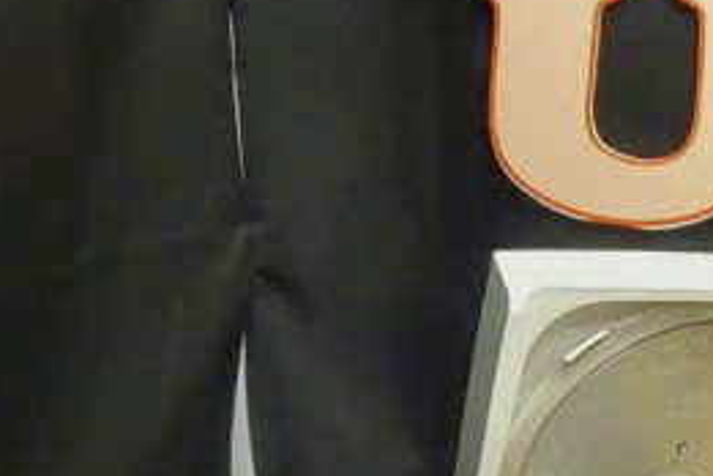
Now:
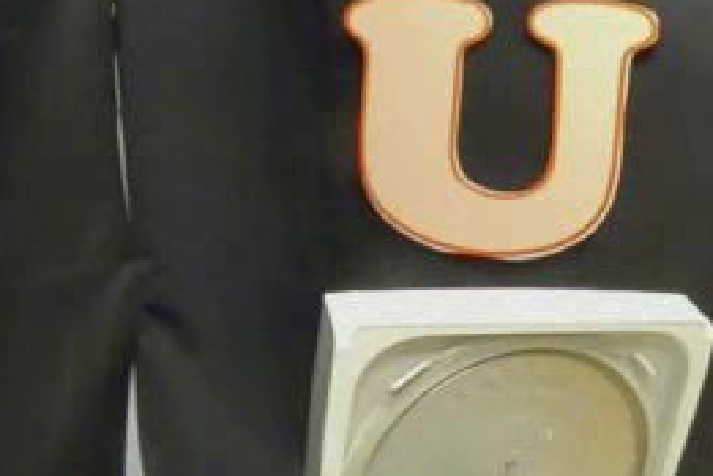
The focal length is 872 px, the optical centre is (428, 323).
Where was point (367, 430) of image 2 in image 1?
[535, 405]
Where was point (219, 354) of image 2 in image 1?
[335, 324]
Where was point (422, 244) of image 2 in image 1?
[556, 211]
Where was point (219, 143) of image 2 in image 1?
[342, 105]
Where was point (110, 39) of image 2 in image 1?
out of view
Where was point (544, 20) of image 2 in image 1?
out of view
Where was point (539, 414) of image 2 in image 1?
out of view
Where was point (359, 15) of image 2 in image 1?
out of view
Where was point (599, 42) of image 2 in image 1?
out of view
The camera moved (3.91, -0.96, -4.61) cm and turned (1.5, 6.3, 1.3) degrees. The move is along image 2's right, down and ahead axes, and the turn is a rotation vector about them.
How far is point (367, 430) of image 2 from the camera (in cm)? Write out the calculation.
Same point in image 1: (535, 405)
Lens distortion: too large to triangulate
Depth by eye ≈ 46.4 cm
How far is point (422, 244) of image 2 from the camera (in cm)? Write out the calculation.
Same point in image 1: (556, 211)
Lens distortion: too large to triangulate
Depth by eye ≈ 96.2 cm
